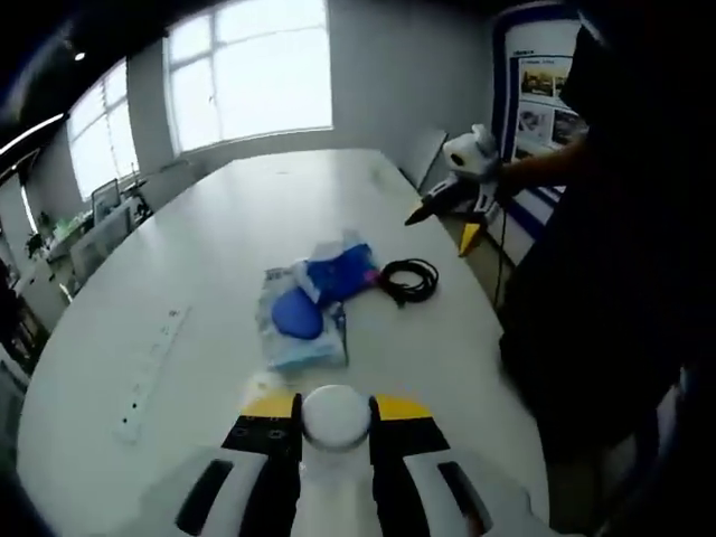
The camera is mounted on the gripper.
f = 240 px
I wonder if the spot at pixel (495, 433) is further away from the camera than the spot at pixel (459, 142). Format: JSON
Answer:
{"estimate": false}
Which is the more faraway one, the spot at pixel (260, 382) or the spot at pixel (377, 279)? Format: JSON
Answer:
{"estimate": "spot at pixel (377, 279)"}
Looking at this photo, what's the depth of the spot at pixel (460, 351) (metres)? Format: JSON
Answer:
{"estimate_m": 0.306}
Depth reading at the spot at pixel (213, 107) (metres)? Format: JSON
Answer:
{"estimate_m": 1.550}
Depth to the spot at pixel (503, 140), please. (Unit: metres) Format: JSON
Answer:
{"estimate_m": 1.430}
